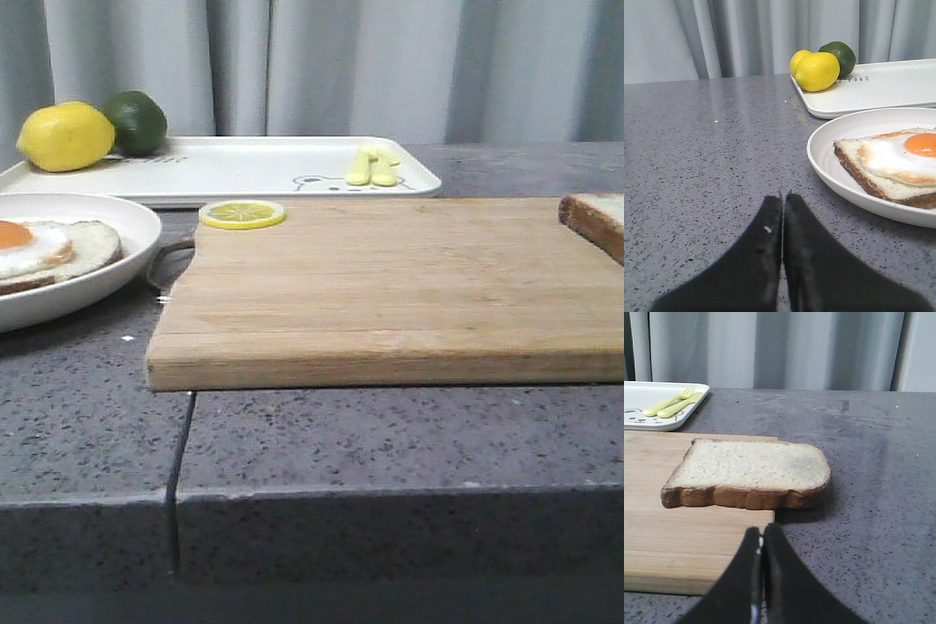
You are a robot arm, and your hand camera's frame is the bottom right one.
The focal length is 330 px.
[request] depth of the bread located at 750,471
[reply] Around 29.0 cm.
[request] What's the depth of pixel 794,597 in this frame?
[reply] Around 7.1 cm.
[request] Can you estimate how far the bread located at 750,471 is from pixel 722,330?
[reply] Around 52.3 cm.
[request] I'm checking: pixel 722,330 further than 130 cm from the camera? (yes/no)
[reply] No.
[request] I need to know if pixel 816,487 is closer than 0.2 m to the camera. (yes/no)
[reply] No.
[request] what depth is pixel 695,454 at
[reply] Around 31.6 cm.
